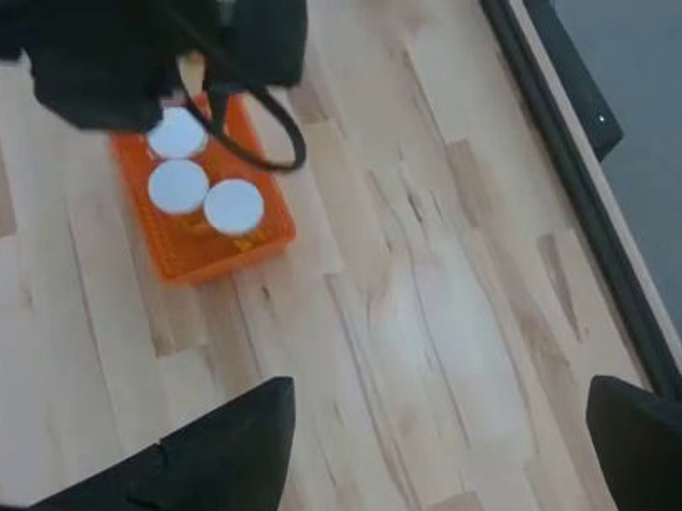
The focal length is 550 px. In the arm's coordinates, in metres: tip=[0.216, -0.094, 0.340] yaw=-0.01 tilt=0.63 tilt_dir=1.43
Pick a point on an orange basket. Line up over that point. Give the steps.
Orange basket: at (198, 252)
Where the gripper would land: (363, 438)
Gap right in the picture ≈ -0.148 m
Gap up in the picture ≈ 0.158 m
Picture right, in the arm's axes = (cos(yaw), sin(yaw)) = (cos(-0.01), sin(-0.01)) = (1.000, -0.010)
Picture up, in the arm's axes = (-sin(yaw), cos(yaw)) = (0.010, 1.000)
Move = gap right * picture right + gap up * picture up = -0.148 * (1.000, -0.010) + 0.158 * (0.010, 1.000) = (-0.146, 0.159) m
New position = tip + move = (0.216, -0.094) + (-0.146, 0.159) = (0.070, 0.065) m
Distance to move = sqrt((-0.146)^2 + 0.159^2) = 0.216 m
Lined up already (within 0.02 m)? 0.216 >= 0.02, so no
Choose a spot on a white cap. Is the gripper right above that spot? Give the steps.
White cap: at (179, 177)
Where the gripper would land: (363, 438)
Gap right in the picture ≈ -0.149 m
Gap up in the picture ≈ 0.196 m
Picture right, in the arm's axes = (cos(yaw), sin(yaw)) = (cos(-0.01), sin(-0.01)) = (1.000, -0.010)
Picture up, in the arm's axes = (-sin(yaw), cos(yaw)) = (0.010, 1.000)
Move = gap right * picture right + gap up * picture up = -0.149 * (1.000, -0.010) + 0.196 * (0.010, 1.000) = (-0.147, 0.197) m
New position = tip + move = (0.216, -0.094) + (-0.147, 0.197) = (0.069, 0.103) m
Distance to move = sqrt((-0.147)^2 + 0.197^2) = 0.246 m
Lined up (within 0.02 m)? 0.246 >= 0.02, so no
